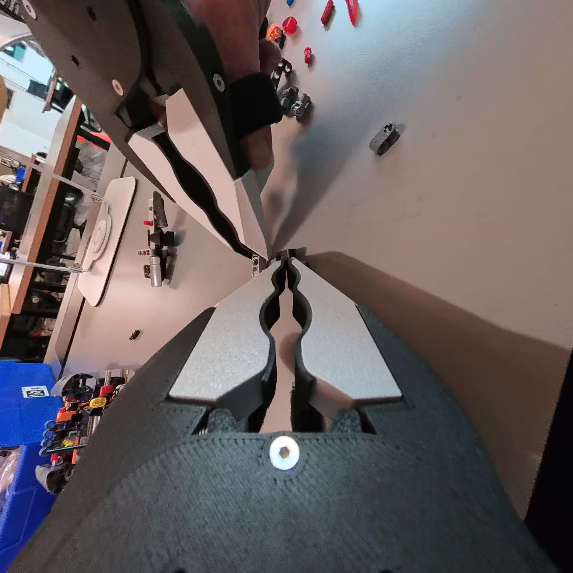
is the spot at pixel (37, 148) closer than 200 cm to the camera Nope.
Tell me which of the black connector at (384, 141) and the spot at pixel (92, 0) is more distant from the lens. The black connector at (384, 141).
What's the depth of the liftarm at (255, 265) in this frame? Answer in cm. 17.6 cm.
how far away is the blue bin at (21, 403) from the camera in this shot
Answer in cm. 37.4 cm.
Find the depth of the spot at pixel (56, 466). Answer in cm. 25.6 cm.
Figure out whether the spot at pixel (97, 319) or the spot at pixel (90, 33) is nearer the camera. The spot at pixel (90, 33).
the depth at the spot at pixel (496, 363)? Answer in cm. 9.3 cm.
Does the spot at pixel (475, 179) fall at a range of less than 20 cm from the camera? Yep.
